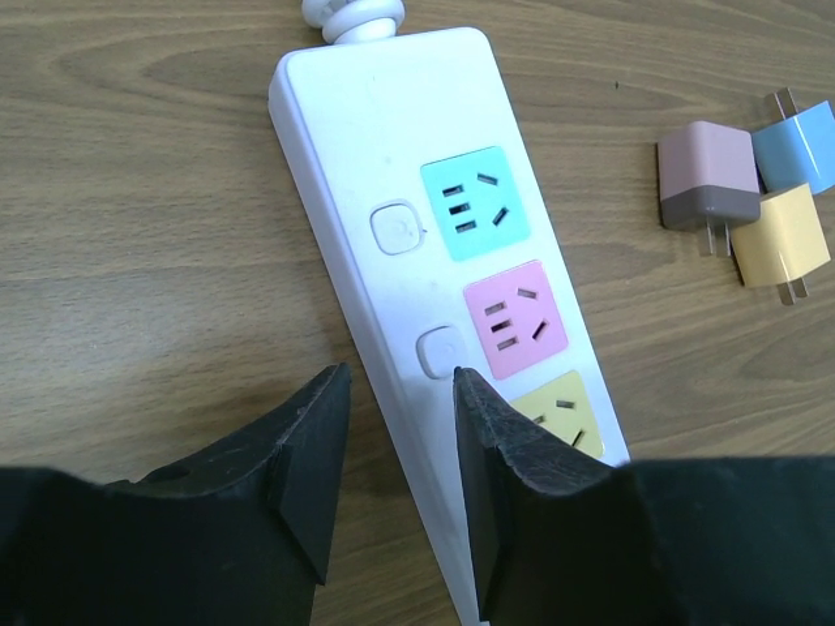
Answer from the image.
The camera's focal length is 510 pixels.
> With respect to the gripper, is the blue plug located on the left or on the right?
right
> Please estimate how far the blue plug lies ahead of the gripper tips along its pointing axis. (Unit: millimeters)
149 millimeters
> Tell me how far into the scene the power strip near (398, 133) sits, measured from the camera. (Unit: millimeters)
163 millimeters
